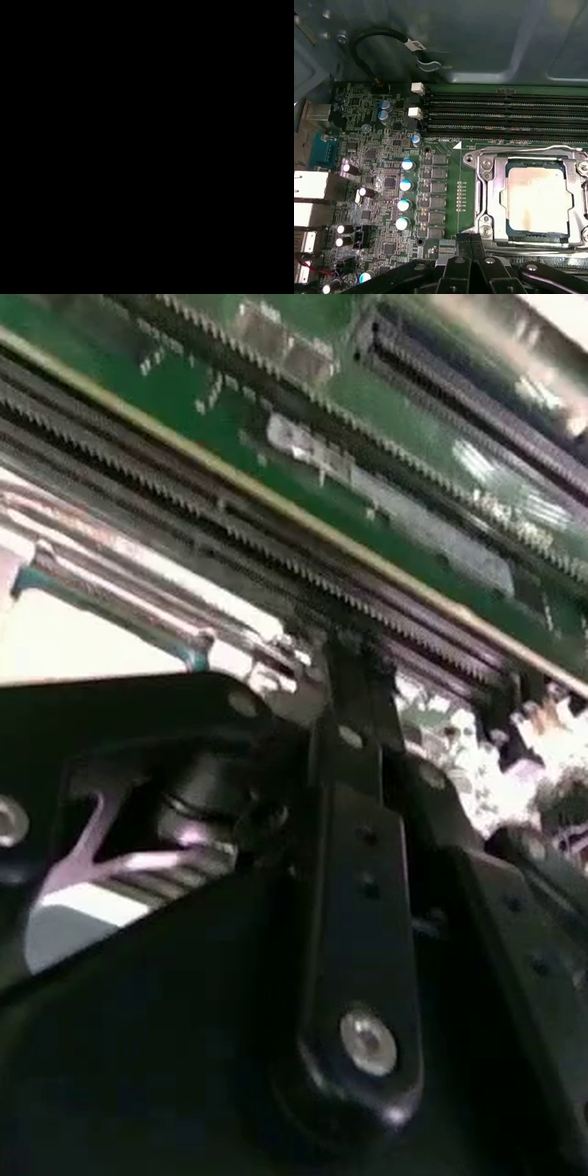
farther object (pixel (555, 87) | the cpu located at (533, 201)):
pixel (555, 87)
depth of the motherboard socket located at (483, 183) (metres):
0.171
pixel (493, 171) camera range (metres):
0.171
